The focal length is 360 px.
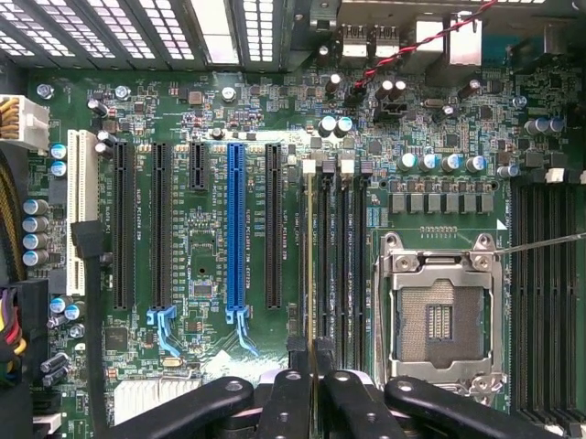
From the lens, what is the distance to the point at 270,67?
7.88 inches

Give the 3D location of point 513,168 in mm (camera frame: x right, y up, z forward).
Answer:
(128, 32, 207)

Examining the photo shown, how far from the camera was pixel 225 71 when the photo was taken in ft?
0.671

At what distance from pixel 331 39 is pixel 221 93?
68 mm

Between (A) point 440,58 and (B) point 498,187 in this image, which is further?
(B) point 498,187

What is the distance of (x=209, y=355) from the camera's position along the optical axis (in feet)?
0.664

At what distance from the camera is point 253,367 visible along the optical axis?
0.204 m

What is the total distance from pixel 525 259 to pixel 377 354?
104 mm

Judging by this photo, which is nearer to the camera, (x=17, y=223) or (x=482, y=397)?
(x=17, y=223)

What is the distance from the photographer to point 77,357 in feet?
0.654

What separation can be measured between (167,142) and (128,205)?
0.041m

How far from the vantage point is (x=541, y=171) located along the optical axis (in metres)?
0.196

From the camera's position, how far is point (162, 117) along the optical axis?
20.2cm

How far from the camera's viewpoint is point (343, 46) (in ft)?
0.631

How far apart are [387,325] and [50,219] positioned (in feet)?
0.652

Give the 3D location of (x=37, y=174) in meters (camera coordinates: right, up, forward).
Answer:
(-0.141, 0.028, 0.198)
